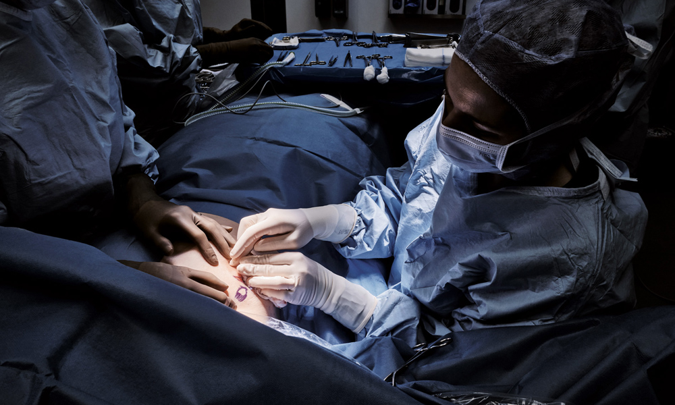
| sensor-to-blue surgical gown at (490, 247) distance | 75.1cm. |
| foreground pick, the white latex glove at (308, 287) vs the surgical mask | The surgical mask. |
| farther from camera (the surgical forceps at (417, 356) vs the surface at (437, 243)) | The surface at (437, 243). |
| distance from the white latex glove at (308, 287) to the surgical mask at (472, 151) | 37.0cm. |
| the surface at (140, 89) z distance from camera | 114.0cm. |
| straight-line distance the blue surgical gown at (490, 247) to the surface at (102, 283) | 55.7cm. |
